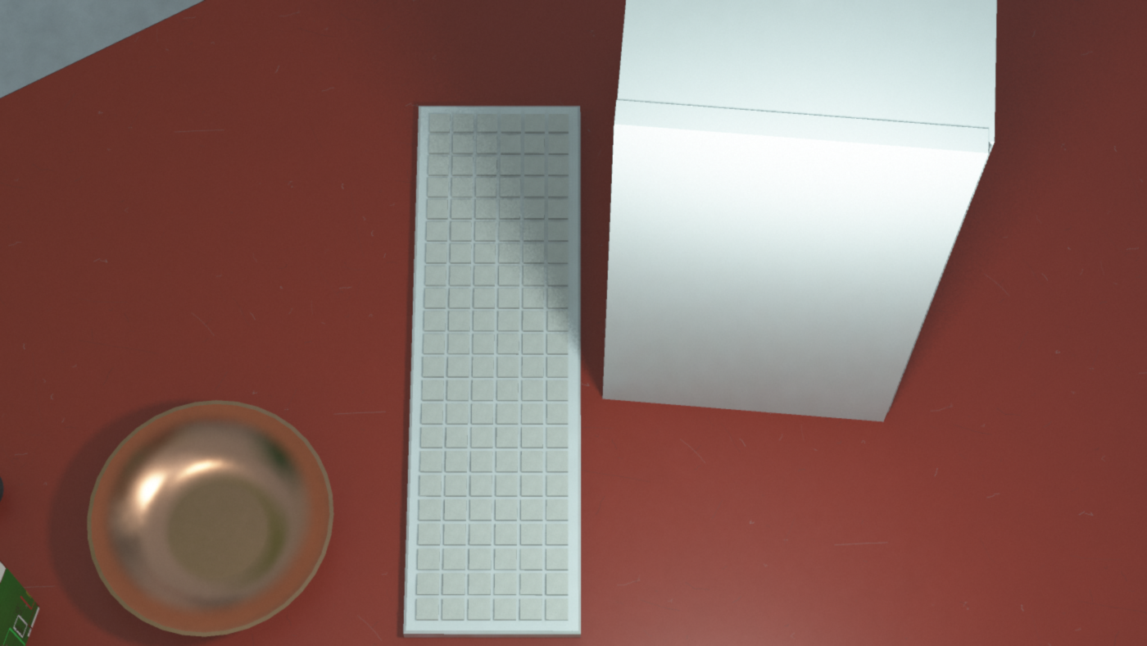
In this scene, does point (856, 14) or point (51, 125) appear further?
point (51, 125)

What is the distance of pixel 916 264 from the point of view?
4.717 ft

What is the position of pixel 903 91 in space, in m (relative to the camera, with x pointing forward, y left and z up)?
(1.302, -0.192, 0.135)

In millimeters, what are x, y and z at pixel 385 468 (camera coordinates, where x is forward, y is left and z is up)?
(1697, 143, -110)

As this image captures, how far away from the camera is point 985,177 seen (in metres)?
1.791

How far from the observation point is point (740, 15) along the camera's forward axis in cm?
132.1

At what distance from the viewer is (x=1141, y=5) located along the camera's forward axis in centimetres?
185.1

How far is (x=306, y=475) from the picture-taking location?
1672 mm

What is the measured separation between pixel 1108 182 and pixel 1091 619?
361 mm

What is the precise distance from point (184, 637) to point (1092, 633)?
26.37 inches

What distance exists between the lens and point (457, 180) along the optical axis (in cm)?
177.0

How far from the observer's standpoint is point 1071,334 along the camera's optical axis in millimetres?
1740

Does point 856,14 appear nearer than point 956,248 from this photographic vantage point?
Yes

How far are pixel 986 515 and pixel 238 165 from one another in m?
0.649

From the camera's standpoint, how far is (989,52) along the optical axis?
1.312 metres

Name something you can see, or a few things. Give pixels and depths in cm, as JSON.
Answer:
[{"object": "keyboard", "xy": [496, 375], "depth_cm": 171.1}]

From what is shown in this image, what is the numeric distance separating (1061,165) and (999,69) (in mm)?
97

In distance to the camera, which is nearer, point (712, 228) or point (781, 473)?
point (712, 228)
